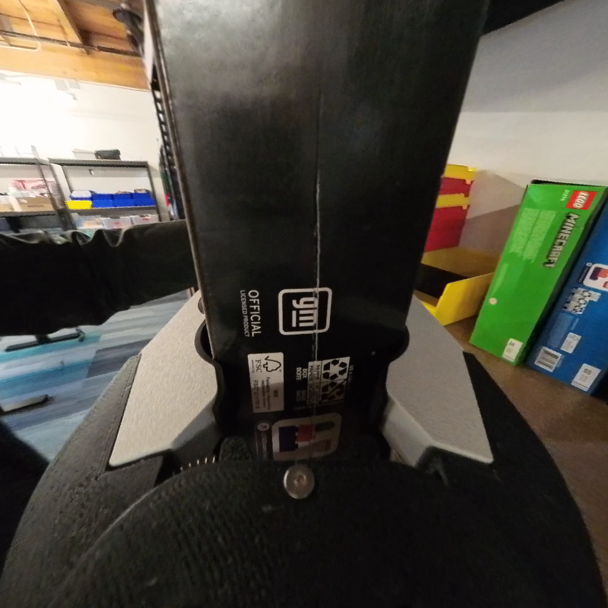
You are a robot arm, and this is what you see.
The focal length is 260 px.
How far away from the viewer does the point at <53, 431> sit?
About 166.3cm.
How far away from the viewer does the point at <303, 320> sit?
About 7.6cm.
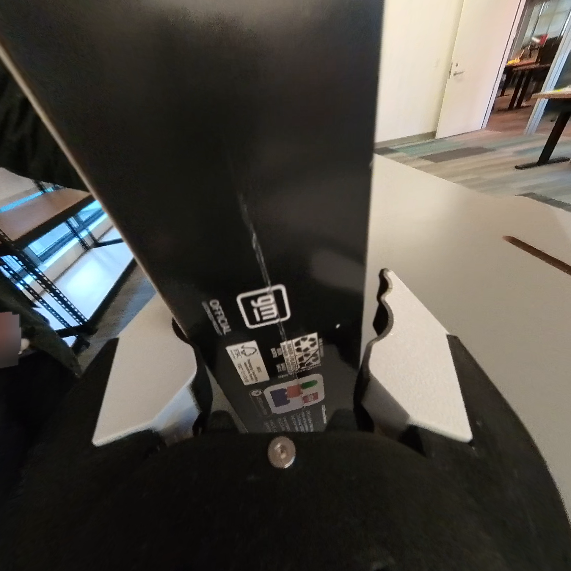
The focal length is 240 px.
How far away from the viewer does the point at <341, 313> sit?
About 8.5cm.
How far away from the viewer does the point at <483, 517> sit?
About 4.4cm.
